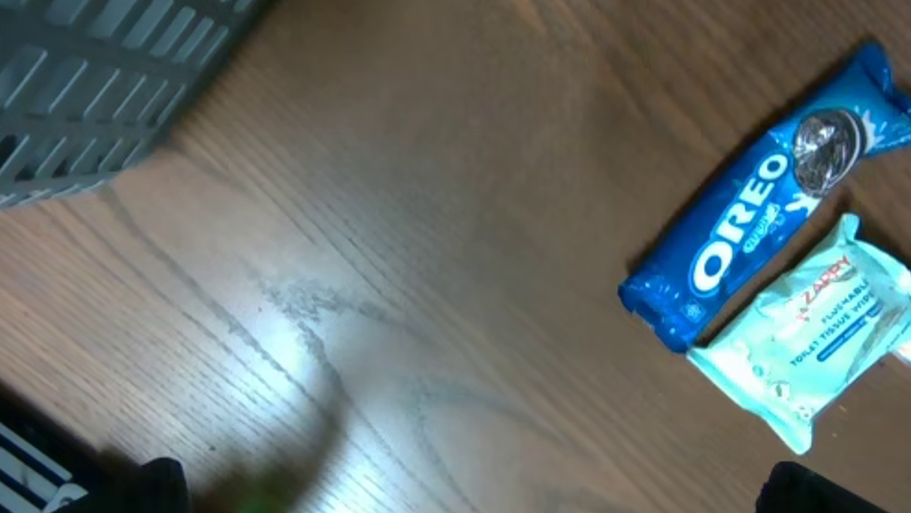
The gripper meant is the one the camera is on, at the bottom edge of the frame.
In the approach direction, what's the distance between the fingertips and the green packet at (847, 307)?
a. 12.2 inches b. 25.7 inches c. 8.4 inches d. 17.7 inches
c.
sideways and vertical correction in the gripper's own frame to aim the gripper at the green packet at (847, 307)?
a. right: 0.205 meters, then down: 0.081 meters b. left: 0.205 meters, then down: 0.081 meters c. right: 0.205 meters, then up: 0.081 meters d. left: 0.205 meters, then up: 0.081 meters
a.
